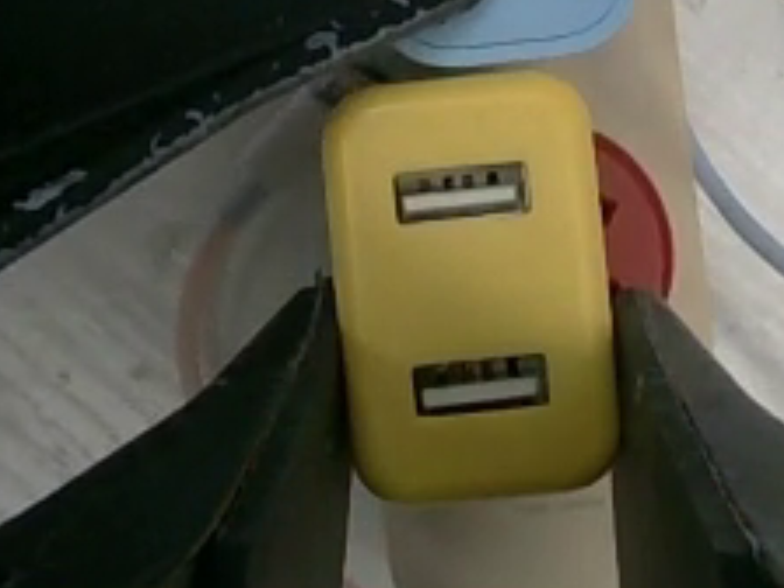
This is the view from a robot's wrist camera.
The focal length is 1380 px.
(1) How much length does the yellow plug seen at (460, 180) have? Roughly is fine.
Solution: I'd put the yellow plug seen at (460, 180) at 4 centimeters.
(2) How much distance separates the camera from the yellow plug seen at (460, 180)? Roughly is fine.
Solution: Roughly 13 centimeters from the viewpoint.
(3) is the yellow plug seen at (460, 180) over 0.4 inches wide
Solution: yes
